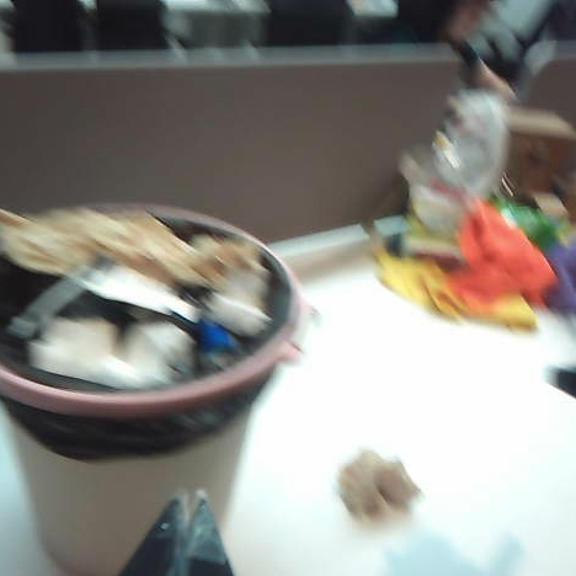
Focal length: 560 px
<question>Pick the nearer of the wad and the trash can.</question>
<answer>trash can</answer>
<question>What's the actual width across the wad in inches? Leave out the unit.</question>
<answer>3.0</answer>
